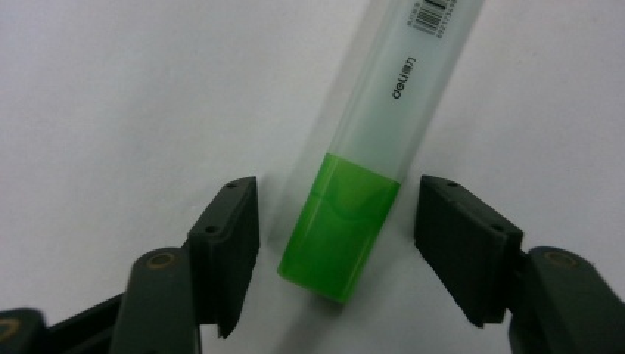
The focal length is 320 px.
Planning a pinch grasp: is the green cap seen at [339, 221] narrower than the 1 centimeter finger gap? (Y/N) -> N
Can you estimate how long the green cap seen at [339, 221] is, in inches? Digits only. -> 1.6
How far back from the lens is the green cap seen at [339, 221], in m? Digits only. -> 0.096
